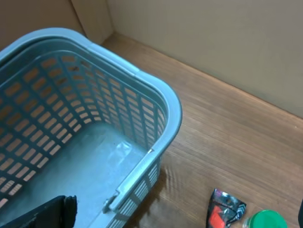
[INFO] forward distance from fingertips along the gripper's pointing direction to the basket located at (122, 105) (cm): 35
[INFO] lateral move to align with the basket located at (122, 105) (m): left 0.12
